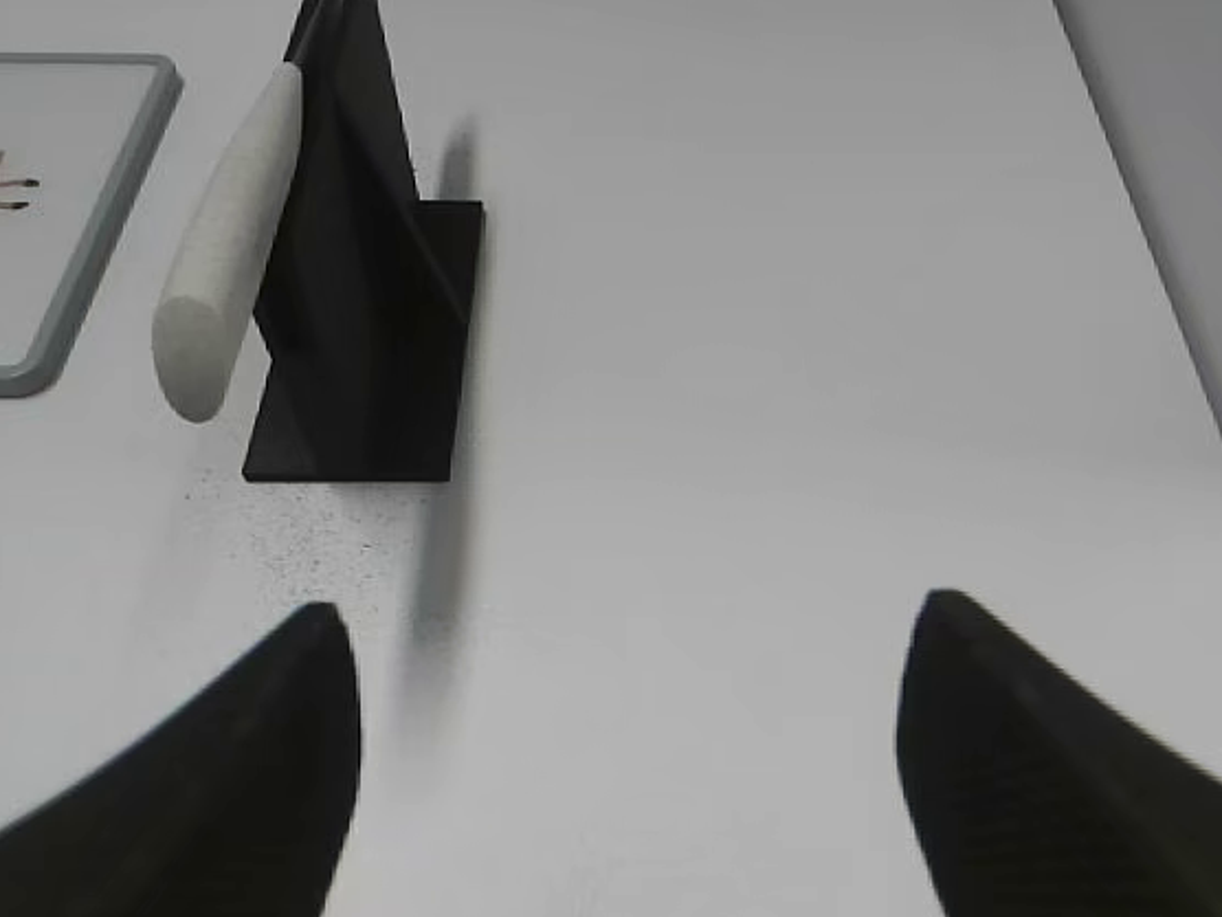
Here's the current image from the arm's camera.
### please estimate depth for the black stand near (365,300)
A rough figure will do.
The camera is 0.41m from the black stand near (365,300).

### What width must the gripper clear to close on the handle near (218,267)? A rough figure will do.
Maybe 0.02m.

